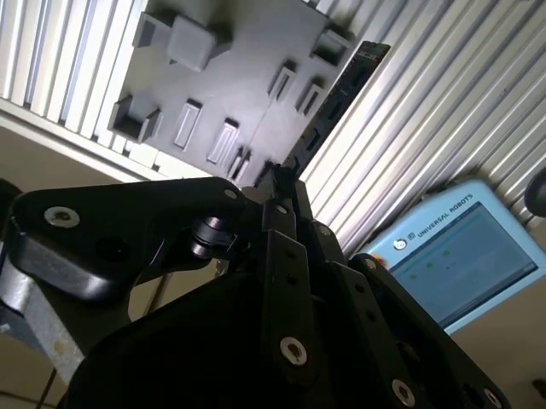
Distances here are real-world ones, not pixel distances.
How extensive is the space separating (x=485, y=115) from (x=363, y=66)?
13.20 inches

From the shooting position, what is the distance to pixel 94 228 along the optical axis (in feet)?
0.237

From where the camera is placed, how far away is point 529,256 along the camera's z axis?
1.498 ft

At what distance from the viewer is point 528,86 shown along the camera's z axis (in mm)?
377

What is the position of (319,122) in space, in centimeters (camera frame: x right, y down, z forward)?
(2.1, -3.7, 15.3)

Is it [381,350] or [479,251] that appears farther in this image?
[479,251]

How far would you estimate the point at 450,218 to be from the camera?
1.382 ft

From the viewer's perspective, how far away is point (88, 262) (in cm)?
6.5

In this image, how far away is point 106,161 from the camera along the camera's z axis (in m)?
0.433

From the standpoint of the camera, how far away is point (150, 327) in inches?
2.50

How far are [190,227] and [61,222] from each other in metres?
0.041

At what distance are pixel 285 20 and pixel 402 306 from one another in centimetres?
33.1

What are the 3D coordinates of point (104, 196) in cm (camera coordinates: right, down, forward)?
(-4.1, -0.2, 8.2)

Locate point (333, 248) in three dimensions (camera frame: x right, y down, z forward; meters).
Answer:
(0.021, 0.015, 0.114)

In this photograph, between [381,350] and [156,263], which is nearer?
[381,350]

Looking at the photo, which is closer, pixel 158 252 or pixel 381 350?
pixel 381 350

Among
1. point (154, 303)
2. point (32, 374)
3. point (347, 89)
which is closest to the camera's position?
point (347, 89)

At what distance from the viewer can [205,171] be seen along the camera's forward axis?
42.3cm

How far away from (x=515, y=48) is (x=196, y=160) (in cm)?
37.6

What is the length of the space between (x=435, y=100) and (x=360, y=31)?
11.9 centimetres

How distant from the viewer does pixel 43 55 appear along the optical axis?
0.367 meters

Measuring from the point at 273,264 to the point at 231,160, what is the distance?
0.340 meters

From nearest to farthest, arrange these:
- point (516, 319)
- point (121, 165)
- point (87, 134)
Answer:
point (87, 134), point (121, 165), point (516, 319)
